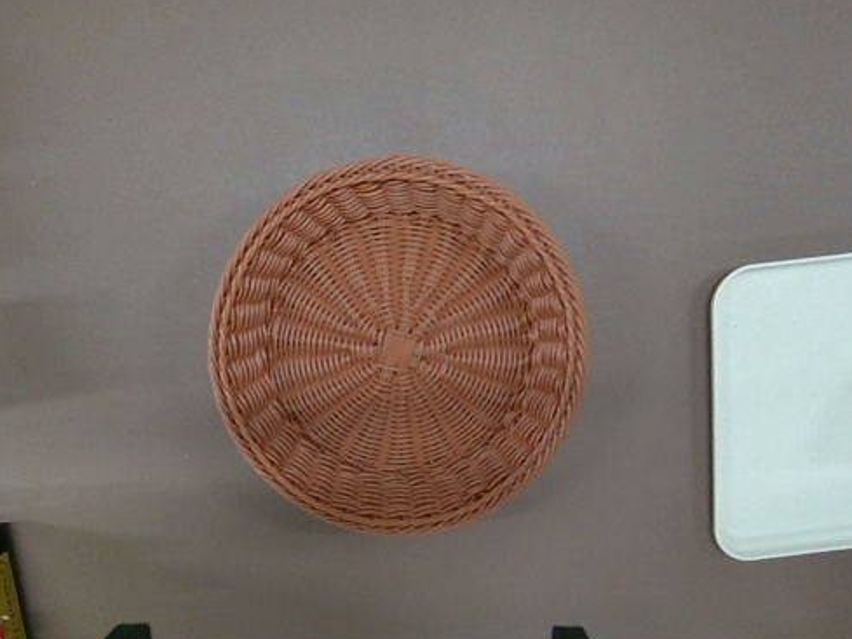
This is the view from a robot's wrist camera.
In a list sorted by increasing x-coordinate, would an object exactly at the image centre come after or before the tray at (811, 472)? before
What sign is the tray at (811, 472)'s horizontal offset from centre if leftward counts as positive, positive or negative? negative
